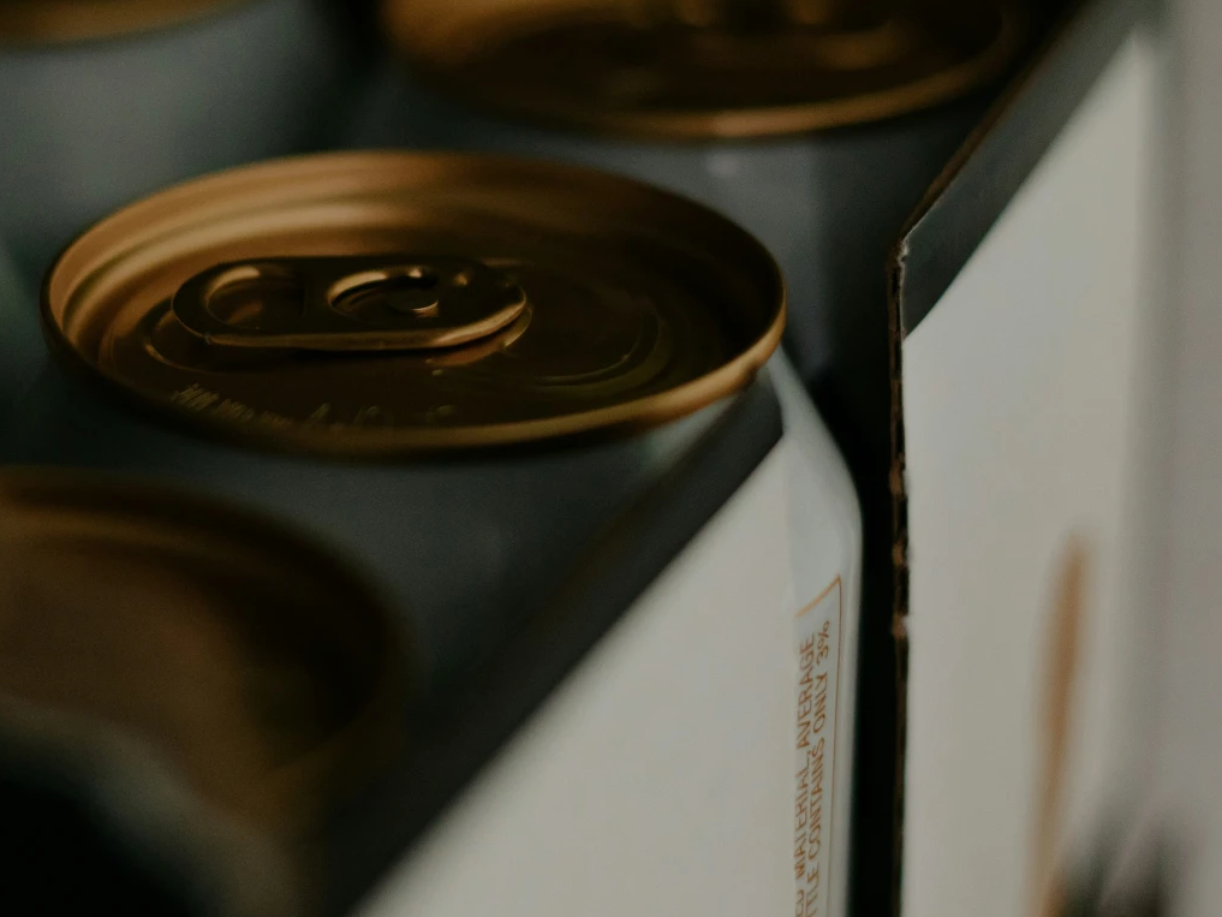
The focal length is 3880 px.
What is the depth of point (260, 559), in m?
0.25
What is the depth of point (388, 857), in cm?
22.3
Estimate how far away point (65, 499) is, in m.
0.26
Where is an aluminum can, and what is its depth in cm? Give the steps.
Location: (411, 362)
Edges: (55, 351), (790, 379)
Apparent size = sqrt((790 - 55)^2 + (379 - 351)^2) = 736 px
Physical size ≈ 5.3 cm
Distance from the camera = focal length * physical size / apparent size = 3880 * 5.3 / 736 = 27.9 cm
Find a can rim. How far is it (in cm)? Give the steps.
Location: (411, 173)
Edges: (43, 291), (790, 314)
Apparent size = sqrt((790 - 43)^2 + (314 - 291)^2) = 747 px
Physical size ≈ 5.5 cm
Distance from the camera = focal length * physical size / apparent size = 3880 * 5.5 / 747 = 28.6 cm
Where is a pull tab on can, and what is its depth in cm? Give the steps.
Location: (349, 303)
Edges: (177, 305), (526, 299)
Apparent size = sqrt((526 - 177)^2 + (305 - 299)^2) = 349 px
Physical size ≈ 2.6 cm
Distance from the camera = focal length * physical size / apparent size = 3880 * 2.6 / 349 = 28.9 cm
